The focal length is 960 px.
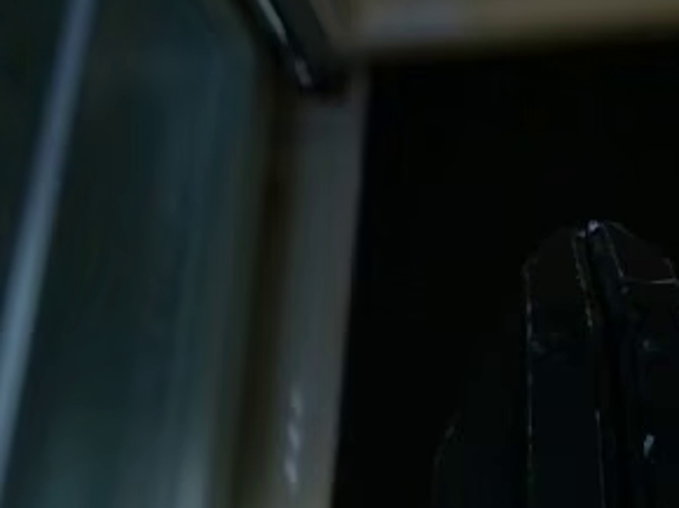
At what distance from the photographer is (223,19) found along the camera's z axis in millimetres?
661

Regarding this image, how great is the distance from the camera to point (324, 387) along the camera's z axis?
0.716 m

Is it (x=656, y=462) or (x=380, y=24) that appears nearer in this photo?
(x=656, y=462)

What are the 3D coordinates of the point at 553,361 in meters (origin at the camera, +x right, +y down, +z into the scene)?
(0.018, 0.009, 0.079)

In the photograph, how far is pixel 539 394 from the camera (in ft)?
0.252

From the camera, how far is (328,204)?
0.753m

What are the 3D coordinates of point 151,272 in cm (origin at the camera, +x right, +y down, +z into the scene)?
(-10.7, 0.9, 58.7)

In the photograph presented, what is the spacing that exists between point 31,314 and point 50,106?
103mm

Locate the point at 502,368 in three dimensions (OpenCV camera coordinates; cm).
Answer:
(1.4, 1.0, 8.1)

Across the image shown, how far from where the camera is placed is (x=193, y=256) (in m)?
0.645

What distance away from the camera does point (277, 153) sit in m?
0.763

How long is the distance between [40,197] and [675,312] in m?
0.427

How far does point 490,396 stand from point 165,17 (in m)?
0.541

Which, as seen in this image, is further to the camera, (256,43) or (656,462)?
(256,43)

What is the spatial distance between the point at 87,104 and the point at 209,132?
6.55 inches

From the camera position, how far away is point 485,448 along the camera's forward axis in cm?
7.7

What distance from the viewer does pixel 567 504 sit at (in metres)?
0.069

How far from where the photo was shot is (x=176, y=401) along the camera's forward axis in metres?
0.625
